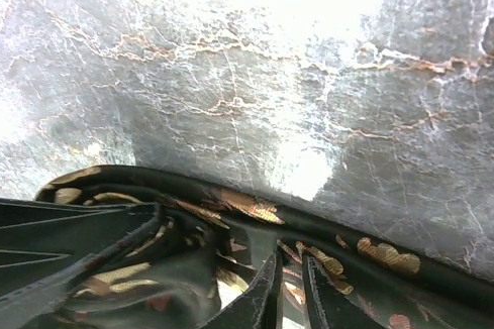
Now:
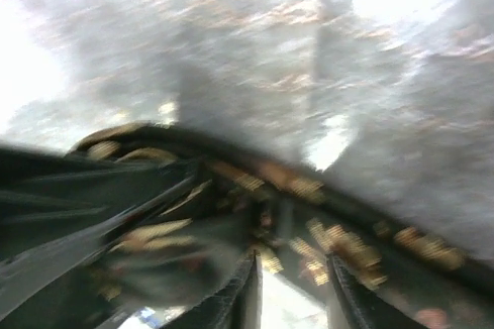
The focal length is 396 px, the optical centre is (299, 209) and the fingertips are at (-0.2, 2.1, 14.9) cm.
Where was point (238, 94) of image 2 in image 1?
[179, 121]
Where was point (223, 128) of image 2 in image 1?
[172, 155]
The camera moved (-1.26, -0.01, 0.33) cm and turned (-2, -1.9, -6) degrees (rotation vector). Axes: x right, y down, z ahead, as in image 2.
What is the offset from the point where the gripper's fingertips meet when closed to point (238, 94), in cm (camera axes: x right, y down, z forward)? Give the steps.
Same point in image 1: (179, 121)
Lens distortion: small
Corrected for the turn = (179, 121) rotated by (2, 1.9, 6) degrees = (203, 96)
Shift in x = 203 - 238 = -35 px
Pixels from centre = 203 - 299 = -96 px
Depth = (focal length · move right - pixels from centre · move ahead) / shift = (396 · (-1.26) - (-96) · 0.33) / (-35) = (-498.96 - (-31.68)) / (-35) = -467.28 / (-35) = 13.4 cm
Right of the camera = (x - centre x) · depth / focal length = (238 - 299) · 13.4 / 396 = -2.1 cm
Down from the camera = (y - centre y) · depth / focal length = (94 - 209) · 13.4 / 396 = -3.9 cm
From the fingertips = (right, down, depth) - fingertips = (-2.1, -3.9, 13.4) - (-0.2, 2.1, 14.9) = (-1.9, -6.0, -1.5) cm
Would closing now pinch that exact spot? no
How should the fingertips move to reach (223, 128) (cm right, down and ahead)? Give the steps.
Same point in image 1: (172, 155)
Lens distortion: small
Corrected for the turn = (172, 155) rotated by (2, 1.9, 6) degrees = (193, 129)
Shift in x = 193 - 223 = -30 px
Pixels from centre = 193 - 299 = -106 px
Depth = (focal length · move right - pixels from centre · move ahead) / shift = (396 · (-1.26) - (-106) · 0.33) / (-30) = (-498.96 - (-34.98)) / (-30) = -463.98 / (-30) = 15.5 cm
Right of the camera = (x - centre x) · depth / focal length = (223 - 299) · 15.5 / 396 = -3.0 cm
Down from the camera = (y - centre y) · depth / focal length = (128 - 209) · 15.5 / 396 = -3.2 cm
From the fingertips = (right, down, depth) - fingertips = (-3.0, -3.2, 15.5) - (-0.2, 2.1, 14.9) = (-2.8, -5.3, 0.6) cm
Would closing now pinch that exact spot? no
